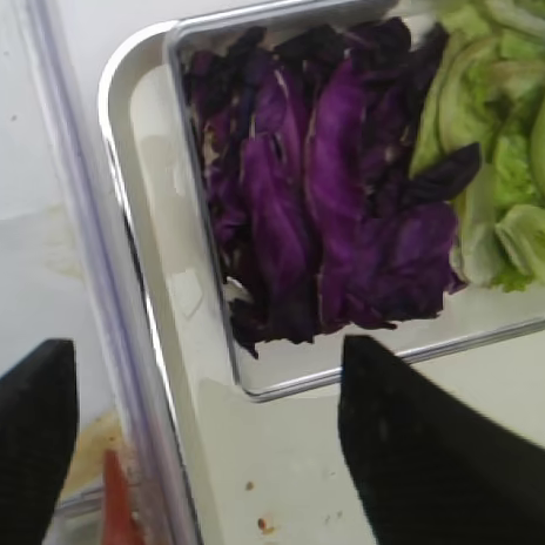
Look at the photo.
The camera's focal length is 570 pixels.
Question: Would tapping the lettuce at column 511, row 168 from the left move it closer to the middle of the image?
Answer: no

Question: For a viewer looking at a mirror reflection of this photo, which item sits on the left-hand side, the cabbage at column 328, row 227 or the lettuce at column 511, row 168?
Answer: the lettuce

